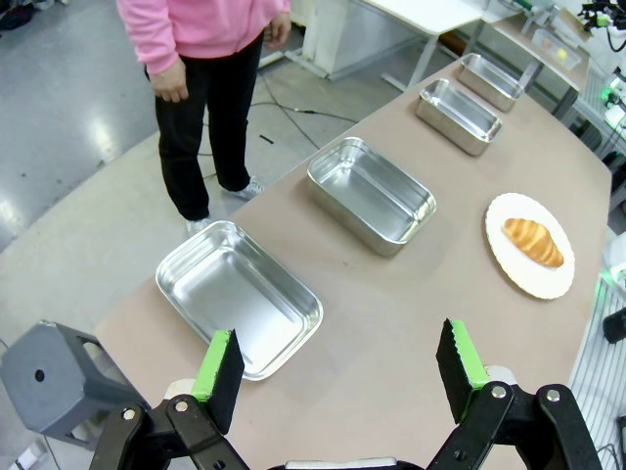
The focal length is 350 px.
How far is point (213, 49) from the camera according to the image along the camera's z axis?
0.76 metres

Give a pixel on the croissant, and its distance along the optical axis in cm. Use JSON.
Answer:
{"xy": [533, 242], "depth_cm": 54.6}

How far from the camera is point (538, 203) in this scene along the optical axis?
0.66 metres

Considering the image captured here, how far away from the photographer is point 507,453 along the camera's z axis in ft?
1.28

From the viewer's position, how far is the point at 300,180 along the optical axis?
1.843 ft

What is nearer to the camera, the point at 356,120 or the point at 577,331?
the point at 577,331

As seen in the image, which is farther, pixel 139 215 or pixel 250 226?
pixel 139 215

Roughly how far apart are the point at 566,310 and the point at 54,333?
120.8 centimetres

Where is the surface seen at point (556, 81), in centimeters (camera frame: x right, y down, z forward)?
(233.7, -152.2, 259.7)

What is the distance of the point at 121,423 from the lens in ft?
0.27

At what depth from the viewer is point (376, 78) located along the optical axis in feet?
7.54

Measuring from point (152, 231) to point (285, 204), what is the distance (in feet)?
3.82

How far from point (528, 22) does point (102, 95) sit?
97.78 inches

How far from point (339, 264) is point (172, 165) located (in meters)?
0.88

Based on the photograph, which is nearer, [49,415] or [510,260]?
[510,260]

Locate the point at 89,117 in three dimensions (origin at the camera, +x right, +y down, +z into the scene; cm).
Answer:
(-134.9, -73.7, 175.8)

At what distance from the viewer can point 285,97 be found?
6.698 ft

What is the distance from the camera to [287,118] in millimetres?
1944
